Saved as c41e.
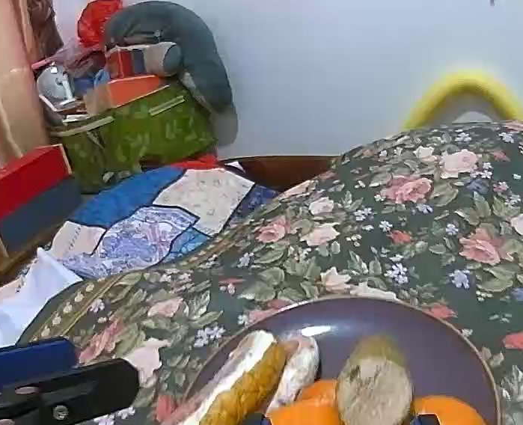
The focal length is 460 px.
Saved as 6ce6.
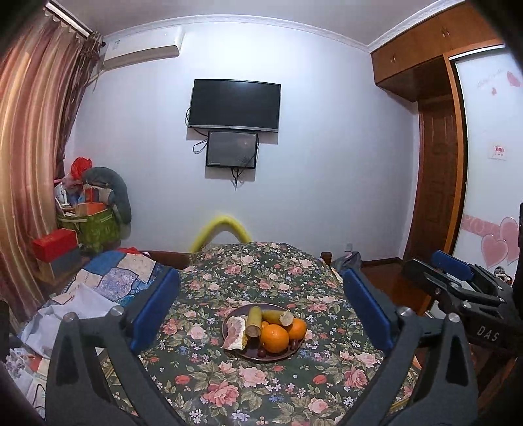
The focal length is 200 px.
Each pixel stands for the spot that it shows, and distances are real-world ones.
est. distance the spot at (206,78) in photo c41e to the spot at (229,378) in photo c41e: 1.576m
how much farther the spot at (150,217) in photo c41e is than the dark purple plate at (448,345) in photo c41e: 0.760m
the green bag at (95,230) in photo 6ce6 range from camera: 1.134m
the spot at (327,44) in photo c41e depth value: 1.511m
